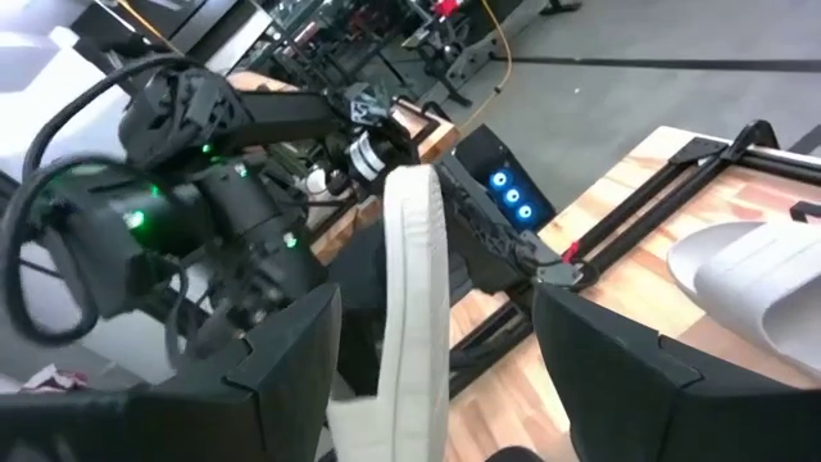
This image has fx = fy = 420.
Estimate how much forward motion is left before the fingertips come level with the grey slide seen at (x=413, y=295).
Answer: Approximately 94 millimeters.
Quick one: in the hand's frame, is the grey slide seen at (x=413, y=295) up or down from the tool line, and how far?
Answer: 54 millimeters down.
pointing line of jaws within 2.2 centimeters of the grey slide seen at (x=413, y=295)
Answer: No.
